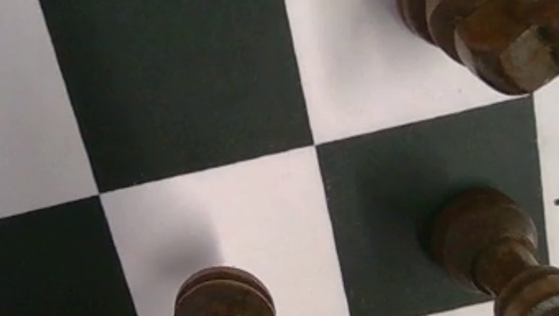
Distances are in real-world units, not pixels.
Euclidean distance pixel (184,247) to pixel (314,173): 2.6cm
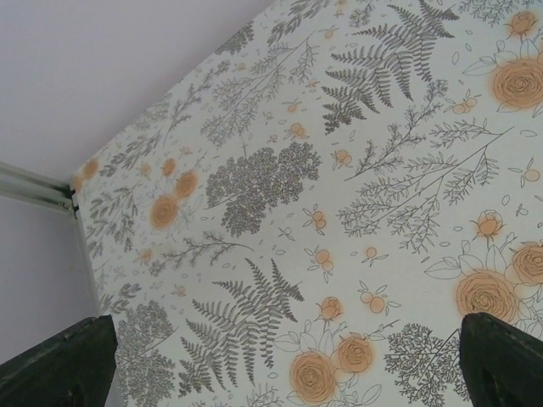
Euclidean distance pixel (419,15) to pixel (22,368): 39.0cm
